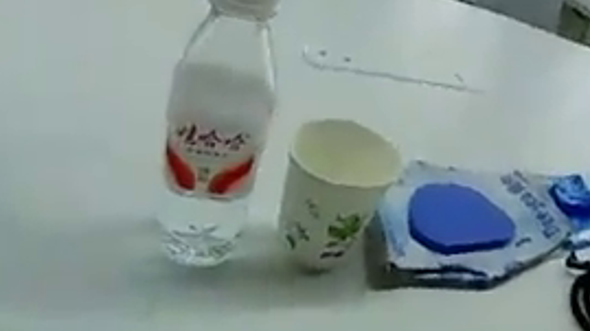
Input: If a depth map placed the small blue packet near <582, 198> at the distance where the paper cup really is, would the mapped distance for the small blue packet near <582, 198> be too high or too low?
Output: Too low
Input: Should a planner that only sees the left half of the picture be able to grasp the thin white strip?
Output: No
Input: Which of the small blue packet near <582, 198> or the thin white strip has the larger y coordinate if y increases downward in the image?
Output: The small blue packet
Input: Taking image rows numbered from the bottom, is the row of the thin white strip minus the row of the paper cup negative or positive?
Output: Positive
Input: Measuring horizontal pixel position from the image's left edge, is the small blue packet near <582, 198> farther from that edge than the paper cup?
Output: Yes
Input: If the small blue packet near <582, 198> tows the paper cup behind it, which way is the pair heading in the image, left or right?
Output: Right
